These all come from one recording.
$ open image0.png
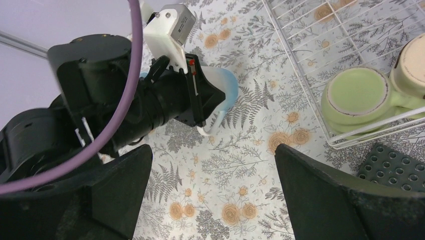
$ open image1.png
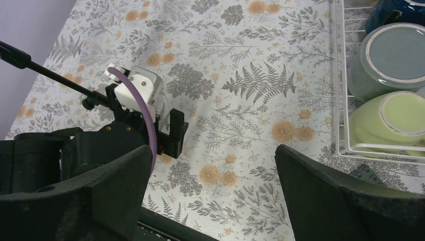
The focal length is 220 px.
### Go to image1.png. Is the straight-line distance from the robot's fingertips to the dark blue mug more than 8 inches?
Yes.

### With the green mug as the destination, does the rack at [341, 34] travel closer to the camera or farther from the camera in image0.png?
Closer.

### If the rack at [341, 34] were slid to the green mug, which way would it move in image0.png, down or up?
Down.

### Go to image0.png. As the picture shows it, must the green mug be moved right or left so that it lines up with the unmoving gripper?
Left.

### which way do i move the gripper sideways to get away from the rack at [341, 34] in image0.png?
Left.

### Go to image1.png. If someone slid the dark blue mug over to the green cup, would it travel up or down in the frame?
Down.

